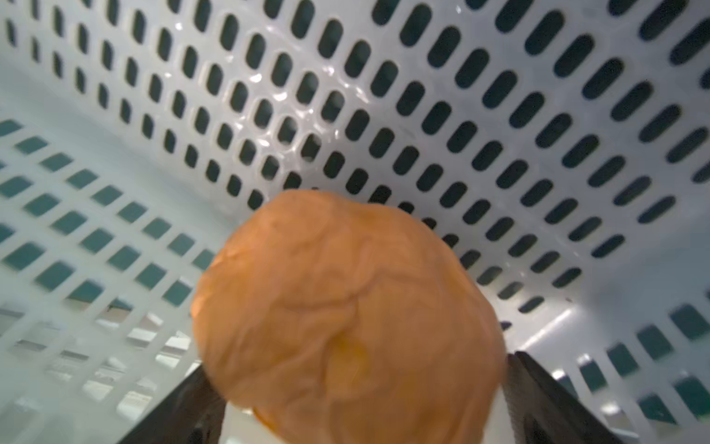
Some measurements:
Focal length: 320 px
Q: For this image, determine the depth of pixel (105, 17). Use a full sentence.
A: Pixel (105, 17) appears at a camera distance of 4.4 inches.
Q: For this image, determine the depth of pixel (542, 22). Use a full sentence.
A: Pixel (542, 22) appears at a camera distance of 3.5 inches.
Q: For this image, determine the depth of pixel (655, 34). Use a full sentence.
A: Pixel (655, 34) appears at a camera distance of 3.3 inches.
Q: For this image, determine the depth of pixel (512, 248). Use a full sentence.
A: Pixel (512, 248) appears at a camera distance of 5.3 inches.
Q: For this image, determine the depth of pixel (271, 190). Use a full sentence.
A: Pixel (271, 190) appears at a camera distance of 5.5 inches.
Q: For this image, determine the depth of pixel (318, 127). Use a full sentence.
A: Pixel (318, 127) appears at a camera distance of 4.7 inches.
